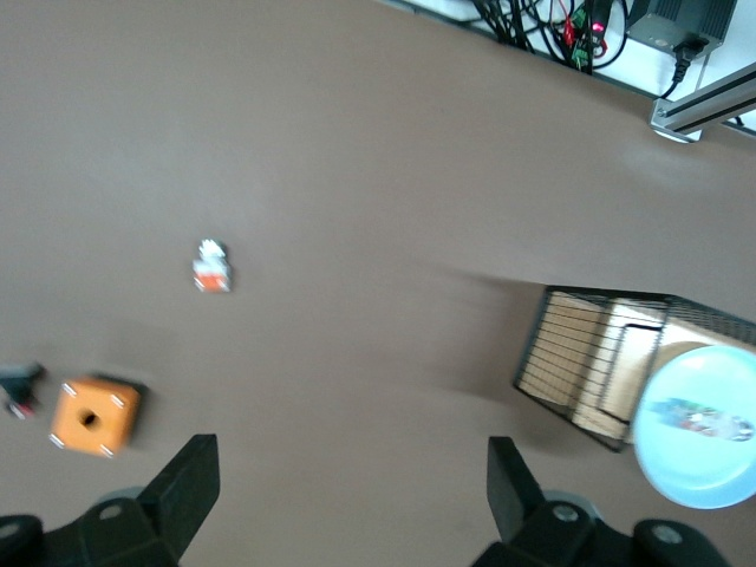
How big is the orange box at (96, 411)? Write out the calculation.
Real size ≈ 8.7 cm
Edges: (86, 452), (104, 380)
Size in the image = √((104 − 86)² + (452 − 380)²) = 74 px
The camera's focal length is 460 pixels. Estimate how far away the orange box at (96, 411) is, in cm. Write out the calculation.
Depth = focal length × real size ÷ size in the image = 460 × 8.7 ÷ 74 = 54.1 cm
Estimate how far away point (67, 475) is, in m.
0.613
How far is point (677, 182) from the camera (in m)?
0.678
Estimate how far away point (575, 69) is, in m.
0.660
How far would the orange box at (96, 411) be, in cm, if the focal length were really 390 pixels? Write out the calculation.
Depth = focal length × real size ÷ size in the image = 390 × 8.7 ÷ 74 = 45.9 cm
